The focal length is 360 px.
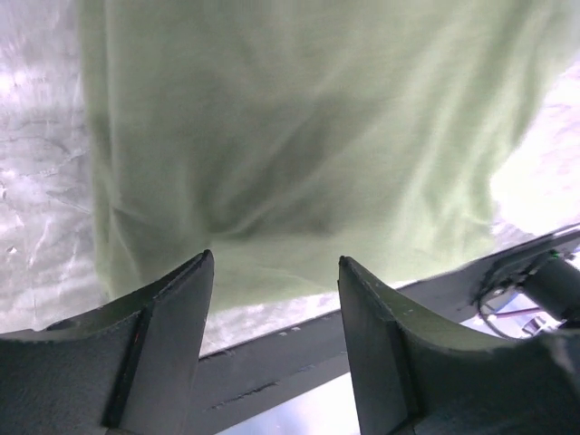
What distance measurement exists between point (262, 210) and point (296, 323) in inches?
5.36

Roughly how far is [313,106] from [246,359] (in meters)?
0.19

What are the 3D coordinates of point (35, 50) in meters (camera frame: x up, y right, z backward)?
(0.048, -0.071, -0.099)

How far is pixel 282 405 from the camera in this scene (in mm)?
340

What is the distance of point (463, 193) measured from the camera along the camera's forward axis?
0.21 meters

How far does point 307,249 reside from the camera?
17.8 centimetres

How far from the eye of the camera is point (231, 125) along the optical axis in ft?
0.43

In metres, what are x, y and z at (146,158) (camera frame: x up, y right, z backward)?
(0.022, -0.051, -0.126)

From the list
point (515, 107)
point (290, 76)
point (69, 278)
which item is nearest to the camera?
point (290, 76)

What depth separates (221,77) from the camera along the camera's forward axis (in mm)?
120

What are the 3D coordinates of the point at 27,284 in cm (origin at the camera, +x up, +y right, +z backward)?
(-2.6, -10.6, -14.2)

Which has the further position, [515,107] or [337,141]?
[515,107]

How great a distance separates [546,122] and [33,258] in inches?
12.80

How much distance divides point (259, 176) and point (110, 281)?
0.260ft

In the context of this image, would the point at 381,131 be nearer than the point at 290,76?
No

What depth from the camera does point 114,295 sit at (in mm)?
155

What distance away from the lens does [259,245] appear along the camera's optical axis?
168 millimetres

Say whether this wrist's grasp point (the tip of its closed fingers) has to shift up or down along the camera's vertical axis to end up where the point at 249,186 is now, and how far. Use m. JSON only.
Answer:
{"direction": "up", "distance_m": 0.032}

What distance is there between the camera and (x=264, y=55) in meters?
0.12

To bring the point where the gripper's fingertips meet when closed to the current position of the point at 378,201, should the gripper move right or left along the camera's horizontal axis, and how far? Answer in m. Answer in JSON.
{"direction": "right", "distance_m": 0.050}

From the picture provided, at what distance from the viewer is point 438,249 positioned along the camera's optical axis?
22.6cm

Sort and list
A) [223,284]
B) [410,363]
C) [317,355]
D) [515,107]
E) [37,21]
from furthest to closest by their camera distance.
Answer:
[317,355], [515,107], [223,284], [37,21], [410,363]

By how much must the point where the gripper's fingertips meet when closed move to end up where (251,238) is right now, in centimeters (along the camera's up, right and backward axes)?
(0.9, -1.1, -1.5)

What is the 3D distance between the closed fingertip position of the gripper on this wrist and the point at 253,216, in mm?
24

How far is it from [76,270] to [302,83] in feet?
0.40

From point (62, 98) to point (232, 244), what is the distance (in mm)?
85

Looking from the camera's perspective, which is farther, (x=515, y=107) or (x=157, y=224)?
(x=515, y=107)
